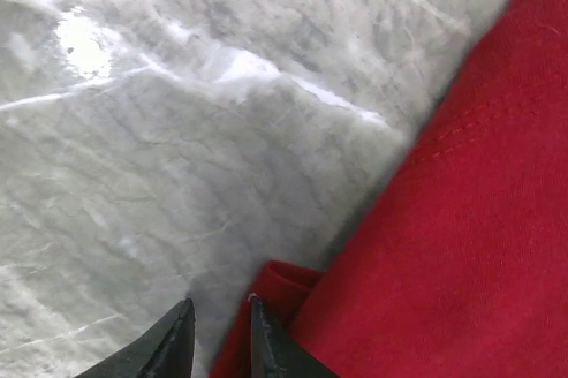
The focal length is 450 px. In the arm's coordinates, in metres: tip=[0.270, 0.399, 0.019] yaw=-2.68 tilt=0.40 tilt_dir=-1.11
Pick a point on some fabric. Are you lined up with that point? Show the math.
Fabric: pixel (462, 286)
Spot straight below the gripper: (221, 307)
Gap right in the picture ≈ 0.073 m
Gap up in the picture ≈ 0.013 m
Picture right, in the arm's axes = (cos(yaw), sin(yaw)) = (cos(-2.68), sin(-2.68)) = (-0.895, -0.445)
Picture up, in the arm's axes = (-sin(yaw), cos(yaw)) = (0.445, -0.895)
Move = gap right * picture right + gap up * picture up = 0.073 * (-0.895, -0.445) + 0.013 * (0.445, -0.895) = (-0.060, -0.044) m
Target = tip + move = (0.270, 0.399) + (-0.060, -0.044) = (0.210, 0.355) m
Length of the move = sqrt((-0.060)^2 + (-0.044)^2) = 0.074 m
Lined up (within 0.02 m)? 0.074 >= 0.02, so no
